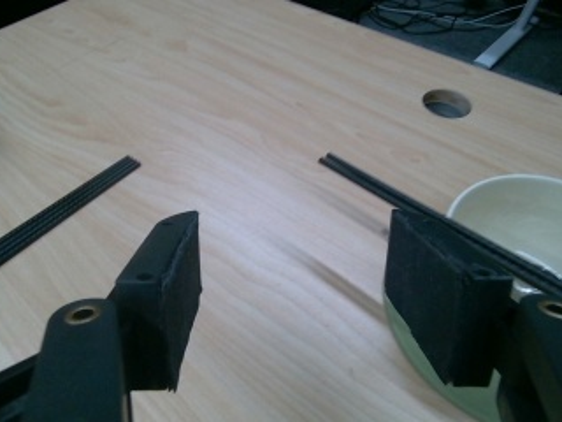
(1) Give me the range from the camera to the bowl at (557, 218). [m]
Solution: 0.258 m
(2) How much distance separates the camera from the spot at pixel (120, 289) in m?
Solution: 0.067 m
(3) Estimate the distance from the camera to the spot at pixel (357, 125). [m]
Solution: 0.387 m
